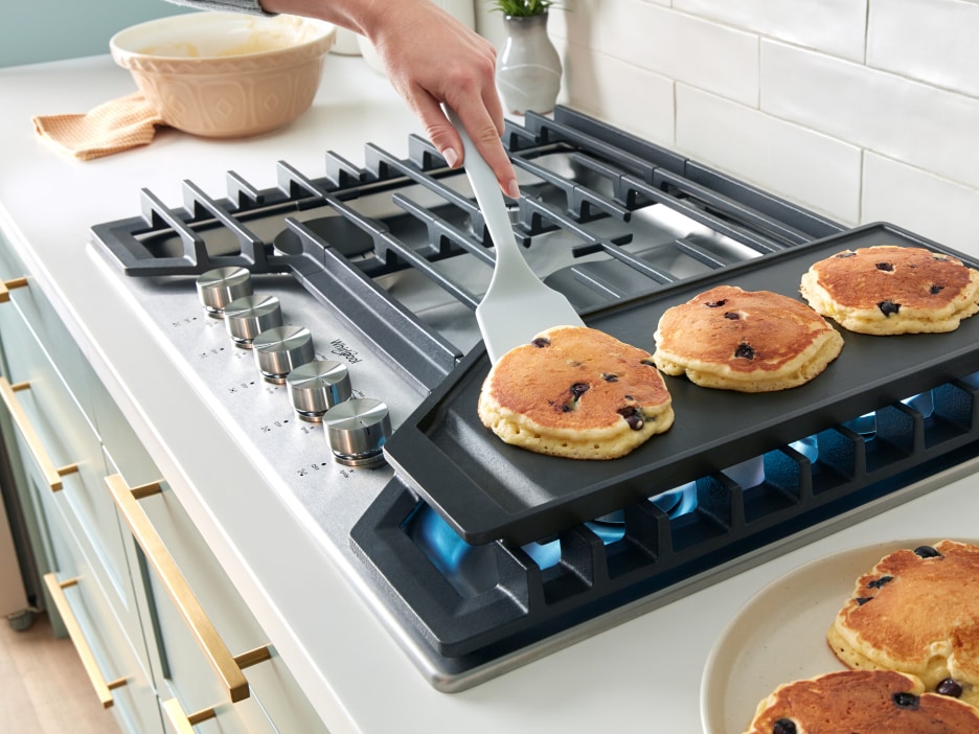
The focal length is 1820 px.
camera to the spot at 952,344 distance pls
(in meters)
1.19 metres
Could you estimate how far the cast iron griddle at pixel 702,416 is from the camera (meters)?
1.13 metres
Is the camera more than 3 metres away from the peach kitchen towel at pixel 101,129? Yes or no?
no
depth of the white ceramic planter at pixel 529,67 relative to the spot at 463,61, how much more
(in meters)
0.43 metres
